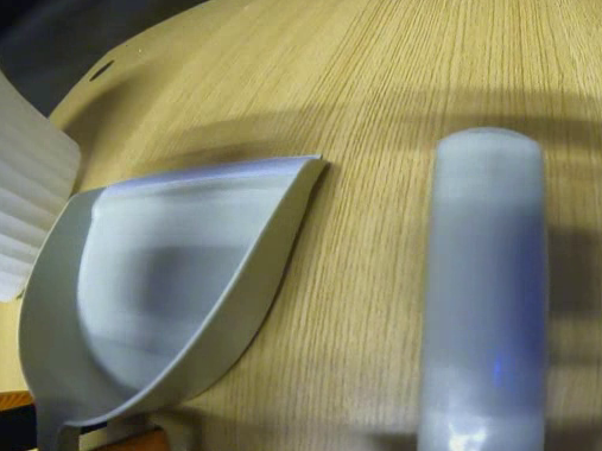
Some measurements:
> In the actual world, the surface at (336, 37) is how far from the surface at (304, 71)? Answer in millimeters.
54 mm
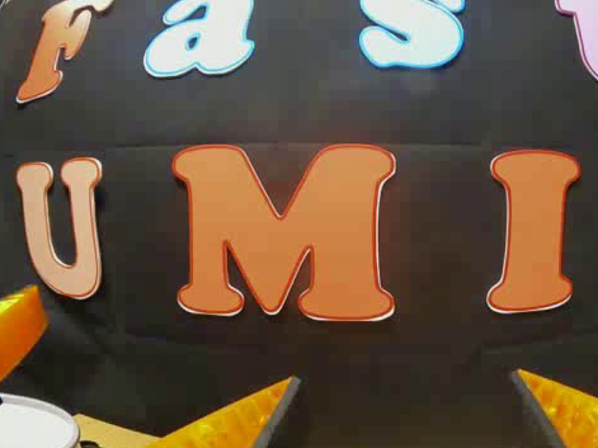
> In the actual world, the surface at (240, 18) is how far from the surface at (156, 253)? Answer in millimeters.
403 mm
